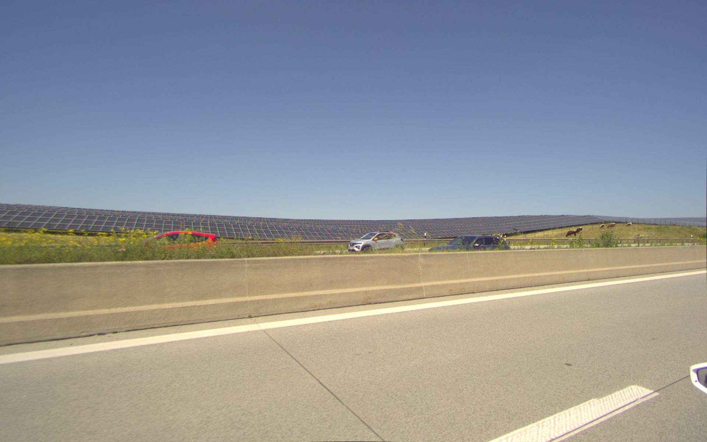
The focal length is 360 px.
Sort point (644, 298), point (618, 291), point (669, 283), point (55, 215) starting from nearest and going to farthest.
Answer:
point (644, 298) → point (618, 291) → point (669, 283) → point (55, 215)

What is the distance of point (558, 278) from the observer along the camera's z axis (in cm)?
1014

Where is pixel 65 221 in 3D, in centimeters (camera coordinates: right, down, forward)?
(-3414, -23, 4260)

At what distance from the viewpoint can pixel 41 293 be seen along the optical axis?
15.0 feet

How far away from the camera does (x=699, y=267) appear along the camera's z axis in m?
13.7

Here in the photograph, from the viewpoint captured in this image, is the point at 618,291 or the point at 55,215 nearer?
the point at 618,291

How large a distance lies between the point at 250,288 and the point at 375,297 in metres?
2.41

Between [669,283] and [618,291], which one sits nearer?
[618,291]

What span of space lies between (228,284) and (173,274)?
79 centimetres

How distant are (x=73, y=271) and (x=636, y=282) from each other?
1230 cm

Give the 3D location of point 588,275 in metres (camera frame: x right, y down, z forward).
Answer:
(7.06, 1.50, 10.99)

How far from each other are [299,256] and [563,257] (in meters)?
8.10

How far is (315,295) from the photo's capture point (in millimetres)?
6384

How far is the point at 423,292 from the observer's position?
7.61 m

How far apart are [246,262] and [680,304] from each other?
8296 millimetres

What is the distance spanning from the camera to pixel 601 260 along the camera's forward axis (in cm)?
1150

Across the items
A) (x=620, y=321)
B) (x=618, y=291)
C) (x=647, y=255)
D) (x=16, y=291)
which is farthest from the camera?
(x=647, y=255)

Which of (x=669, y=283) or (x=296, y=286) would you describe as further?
(x=669, y=283)

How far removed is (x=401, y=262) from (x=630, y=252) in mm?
9949

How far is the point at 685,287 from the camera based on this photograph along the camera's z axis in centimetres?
909

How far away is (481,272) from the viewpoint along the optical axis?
8612 millimetres

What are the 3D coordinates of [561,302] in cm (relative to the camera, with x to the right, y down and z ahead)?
(401, 149, 708)

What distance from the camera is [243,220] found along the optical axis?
62.0 m
